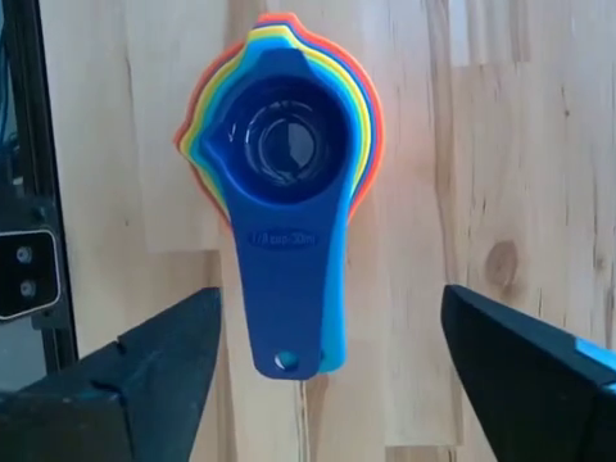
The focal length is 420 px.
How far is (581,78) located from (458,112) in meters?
0.063

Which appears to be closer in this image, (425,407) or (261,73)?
(261,73)

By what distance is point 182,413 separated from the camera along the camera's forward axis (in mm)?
78

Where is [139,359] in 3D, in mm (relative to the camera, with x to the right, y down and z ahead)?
(-27, 20, 65)

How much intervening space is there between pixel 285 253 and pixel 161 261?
0.110 m

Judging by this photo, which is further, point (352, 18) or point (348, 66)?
point (352, 18)

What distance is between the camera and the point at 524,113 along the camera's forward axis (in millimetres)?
220

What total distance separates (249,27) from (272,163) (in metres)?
0.102

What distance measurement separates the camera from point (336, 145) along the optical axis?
163 millimetres

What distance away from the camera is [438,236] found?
0.228 metres

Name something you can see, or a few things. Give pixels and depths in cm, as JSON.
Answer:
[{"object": "blue handle", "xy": [286, 302], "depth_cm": 17.0}, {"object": "measuring cups", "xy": [286, 143], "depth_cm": 17.2}]

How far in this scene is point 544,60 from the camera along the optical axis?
0.217 metres

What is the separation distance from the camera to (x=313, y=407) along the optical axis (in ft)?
0.793

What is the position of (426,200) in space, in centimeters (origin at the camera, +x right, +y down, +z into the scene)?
(6.4, -1.6, 22.7)

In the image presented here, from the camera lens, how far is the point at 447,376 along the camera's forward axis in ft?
0.768

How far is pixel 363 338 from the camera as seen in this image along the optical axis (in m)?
0.236

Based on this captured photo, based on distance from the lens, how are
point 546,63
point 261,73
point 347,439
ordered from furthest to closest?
point 347,439 > point 546,63 > point 261,73

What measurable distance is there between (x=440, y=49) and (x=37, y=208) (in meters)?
0.245
